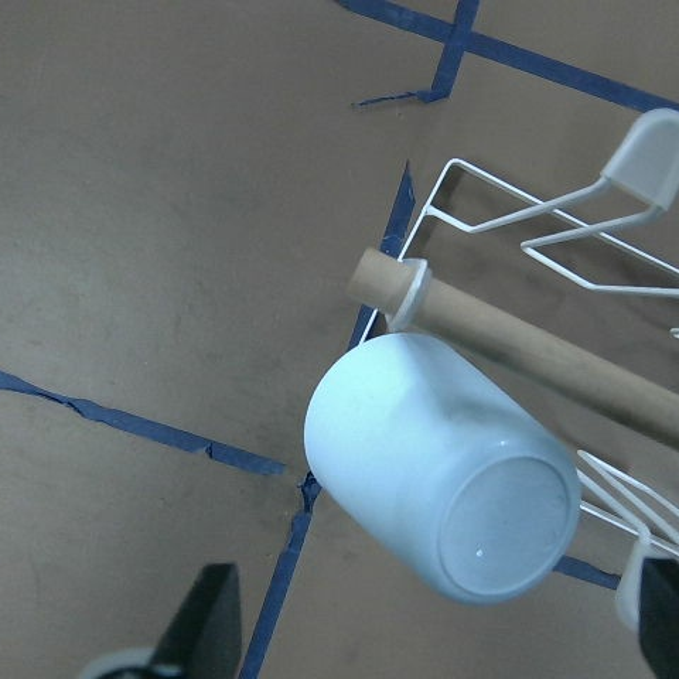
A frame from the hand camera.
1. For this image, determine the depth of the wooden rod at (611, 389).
6.6 inches
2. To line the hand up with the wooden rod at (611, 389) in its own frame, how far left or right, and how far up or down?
right: 1.8 inches; up: 1.8 inches
